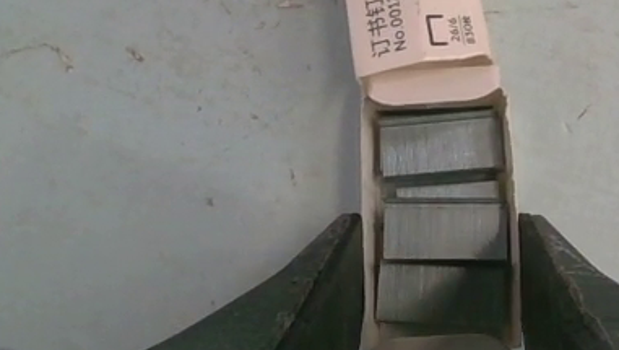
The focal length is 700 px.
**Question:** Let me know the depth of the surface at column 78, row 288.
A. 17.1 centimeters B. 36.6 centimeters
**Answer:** A

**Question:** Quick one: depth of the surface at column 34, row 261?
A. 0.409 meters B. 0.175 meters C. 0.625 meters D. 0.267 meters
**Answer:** B

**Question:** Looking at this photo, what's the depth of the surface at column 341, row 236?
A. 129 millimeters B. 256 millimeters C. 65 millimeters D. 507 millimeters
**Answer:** A

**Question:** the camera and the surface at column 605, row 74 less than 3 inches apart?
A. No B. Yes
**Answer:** A

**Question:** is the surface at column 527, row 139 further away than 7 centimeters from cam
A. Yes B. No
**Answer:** A

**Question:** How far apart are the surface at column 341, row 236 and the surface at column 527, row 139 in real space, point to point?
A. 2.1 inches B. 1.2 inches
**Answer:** A

